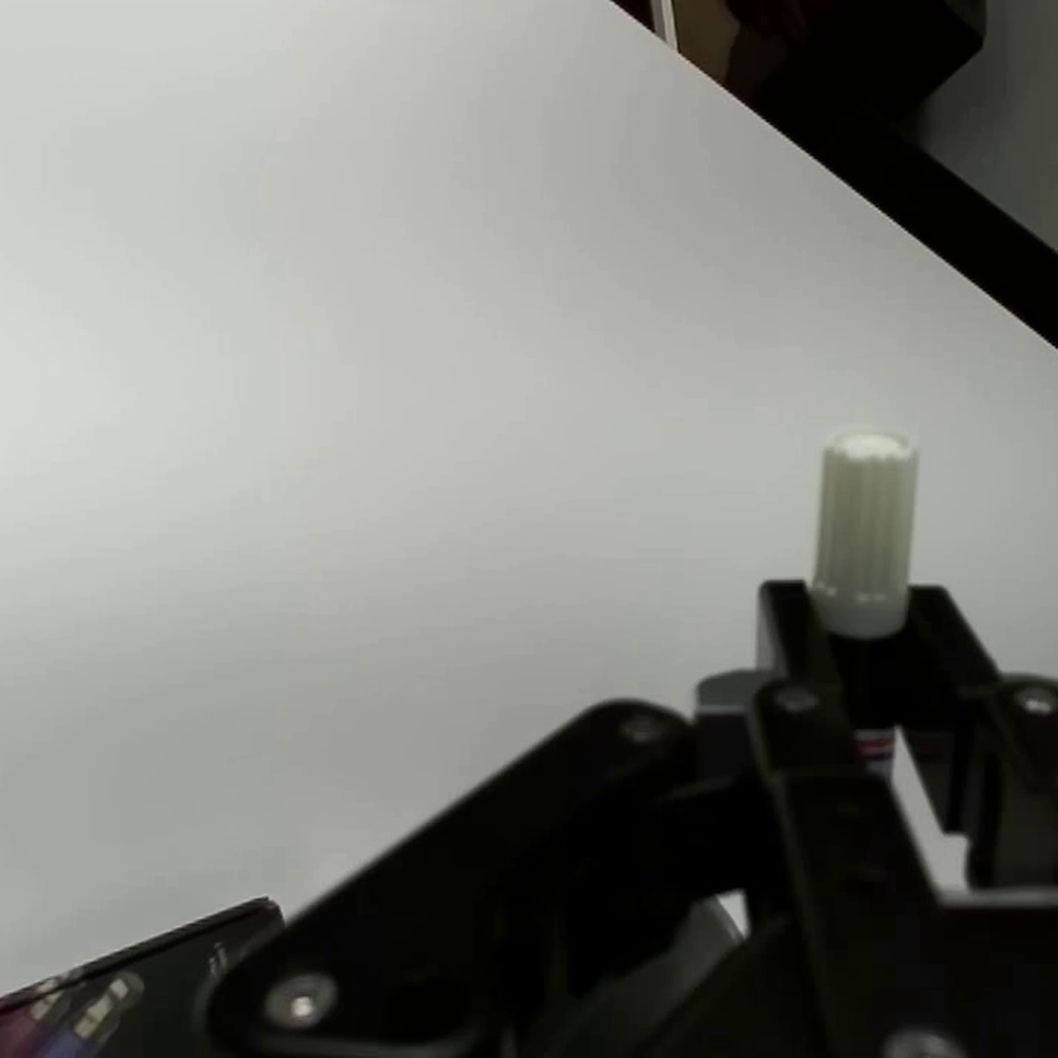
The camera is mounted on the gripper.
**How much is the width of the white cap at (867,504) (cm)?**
1.4 centimetres

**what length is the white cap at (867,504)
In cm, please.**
3.2 centimetres

